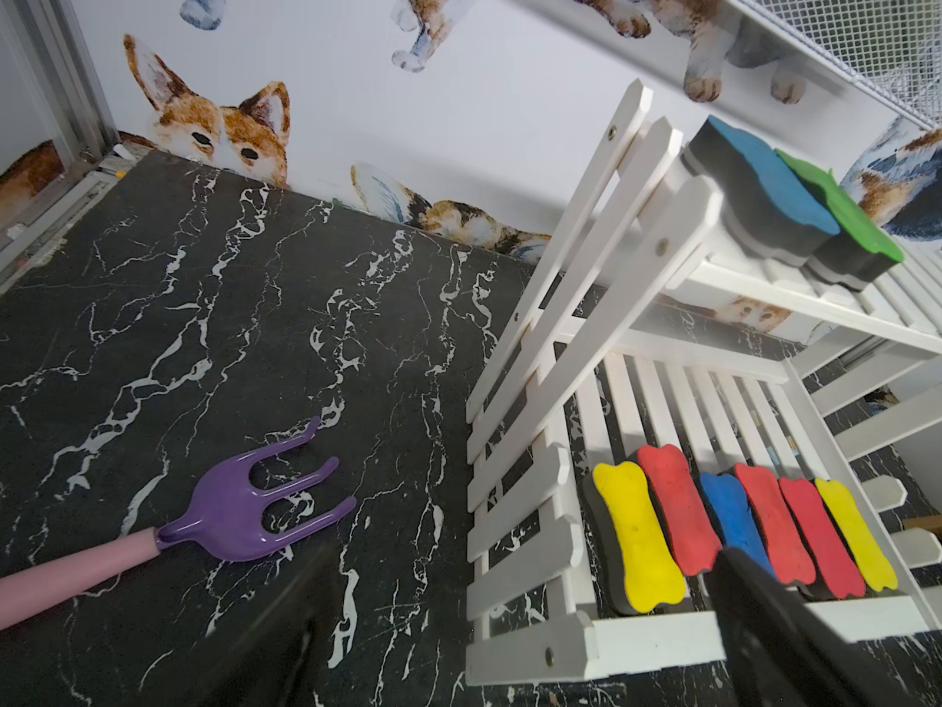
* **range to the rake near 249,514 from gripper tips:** 27 cm
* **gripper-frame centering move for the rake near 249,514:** 19 cm left, 13 cm down
